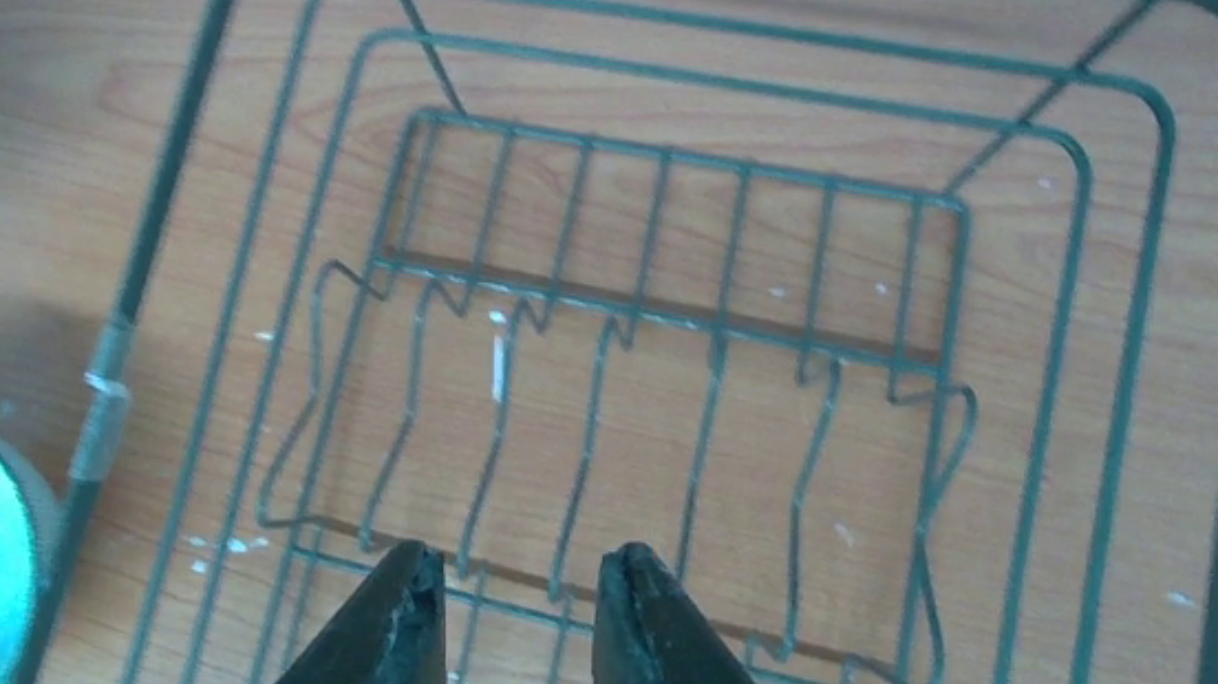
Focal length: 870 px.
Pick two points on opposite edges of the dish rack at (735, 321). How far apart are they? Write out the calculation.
Physical size ≈ 31.6 cm
Edge pixels: (108, 323), (1124, 451)
Apparent size = √((1124 − 108)² + (451 − 323)²) = 1024 px
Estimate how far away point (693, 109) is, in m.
0.328
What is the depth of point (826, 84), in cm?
32.2
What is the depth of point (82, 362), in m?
0.347
